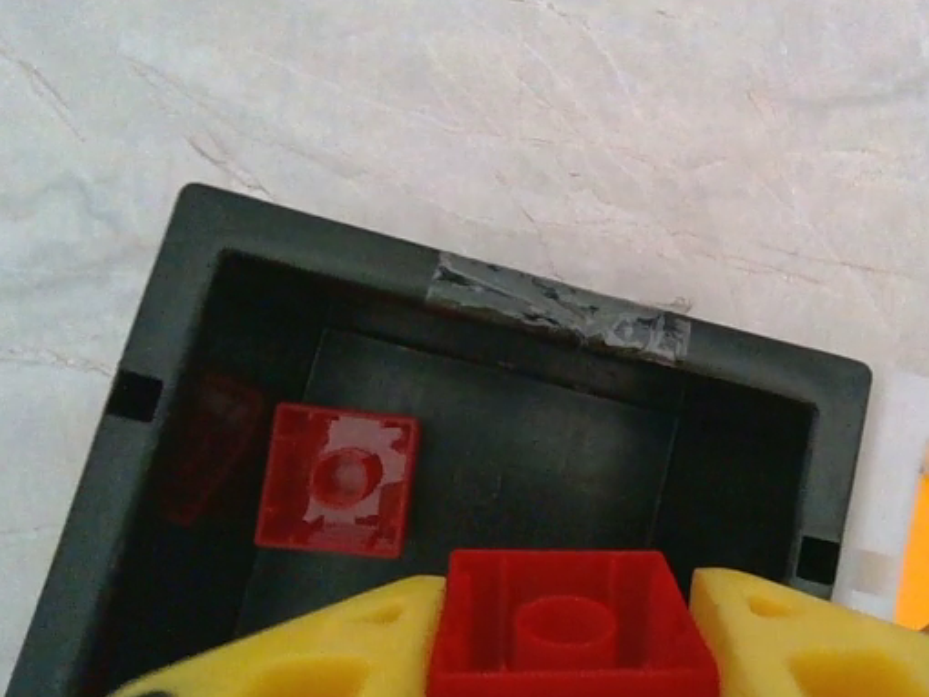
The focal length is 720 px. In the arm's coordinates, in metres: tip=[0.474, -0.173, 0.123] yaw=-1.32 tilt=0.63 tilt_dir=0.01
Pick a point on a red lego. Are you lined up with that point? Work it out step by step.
Red lego: pixel (572, 677)
Going straight down, the gripper lands at: (571, 612)
Gap right in the picture ≈ -0.004 m
Gap up in the picture ≈ -0.002 m
Picture right, in the arm's axes = (cos(yaw), sin(yaw)) = (cos(-1.32), sin(-1.32)) = (0.248, -0.969)
Picture up, in the arm's axes = (-sin(yaw), cos(yaw)) = (0.969, 0.248)
Move = gap right × picture right + gap up × picture up = -0.004 × (0.248, -0.969) + (-0.002) × (0.969, 0.248) = (-0.003, 0.003) m
New position = tip + move = (0.474, -0.173) + (-0.003, 0.003) = (0.471, -0.170) m
Distance to move = √((-0.003)² + 0.003²) = 0.004 m
Lined up (within 0.02 m)? 0.004 < 0.02, so yes
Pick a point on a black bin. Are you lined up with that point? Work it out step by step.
Black bin: pixel (541, 293)
Going straight down, the gripper lands at: (571, 612)
Gap right in the picture ≈ -0.001 m
Gap up in the picture ≈ 0.047 m
Picture right, in the arm's axes = (cos(yaw), sin(yaw)) = (cos(-1.32), sin(-1.32)) = (0.248, -0.969)
Picture up, in the arm's axes = (-sin(yaw), cos(yaw)) = (0.969, 0.248)
Move = gap right × picture right + gap up × picture up = -0.001 × (0.248, -0.969) + 0.047 × (0.969, 0.248) = (0.045, 0.013) m
New position = tip + move = (0.474, -0.173) + (0.045, 0.013) = (0.519, -0.160) m
Distance to move = √(0.045² + 0.013²) = 0.047 m
Lined up (within 0.02 m)? 0.047 ≥ 0.02, so no
